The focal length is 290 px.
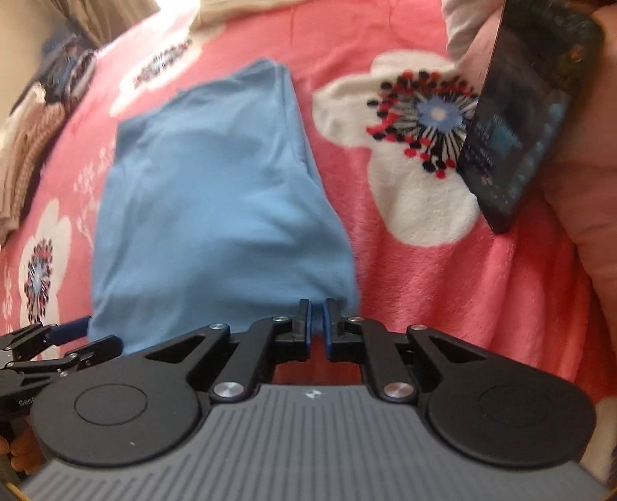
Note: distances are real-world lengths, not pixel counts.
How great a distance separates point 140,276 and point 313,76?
0.803 ft

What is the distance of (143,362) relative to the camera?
0.199 feet

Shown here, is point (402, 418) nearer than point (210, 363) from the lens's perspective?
Yes

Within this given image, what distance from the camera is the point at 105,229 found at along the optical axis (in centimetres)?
22.9

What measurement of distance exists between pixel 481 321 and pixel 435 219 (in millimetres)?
74

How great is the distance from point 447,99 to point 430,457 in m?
0.27

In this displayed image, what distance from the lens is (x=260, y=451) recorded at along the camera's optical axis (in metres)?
0.04

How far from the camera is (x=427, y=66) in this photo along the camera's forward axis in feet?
0.79

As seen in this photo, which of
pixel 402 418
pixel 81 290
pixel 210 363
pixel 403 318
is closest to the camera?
pixel 402 418

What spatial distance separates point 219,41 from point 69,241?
1.186ft

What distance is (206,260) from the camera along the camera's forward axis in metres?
0.18

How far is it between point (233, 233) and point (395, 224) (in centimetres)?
10.6

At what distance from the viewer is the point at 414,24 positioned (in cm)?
28.0

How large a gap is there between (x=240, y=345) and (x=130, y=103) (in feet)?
1.48

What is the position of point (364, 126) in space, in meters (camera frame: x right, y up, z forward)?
(0.041, 0.090, 0.221)

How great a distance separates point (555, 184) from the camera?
13.8 cm

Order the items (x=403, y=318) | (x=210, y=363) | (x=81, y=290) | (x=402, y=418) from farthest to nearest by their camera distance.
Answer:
(x=81, y=290) > (x=403, y=318) > (x=210, y=363) > (x=402, y=418)

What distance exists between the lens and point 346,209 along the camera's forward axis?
19.4 cm

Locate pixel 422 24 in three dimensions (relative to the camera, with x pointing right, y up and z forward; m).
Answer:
(0.142, 0.278, 0.280)

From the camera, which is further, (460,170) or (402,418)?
(460,170)

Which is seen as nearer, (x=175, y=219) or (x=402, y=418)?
(x=402, y=418)

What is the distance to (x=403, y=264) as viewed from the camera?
175 mm

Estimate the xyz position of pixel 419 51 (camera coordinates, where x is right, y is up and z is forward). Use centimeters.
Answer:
(11.7, 20.4, 25.4)
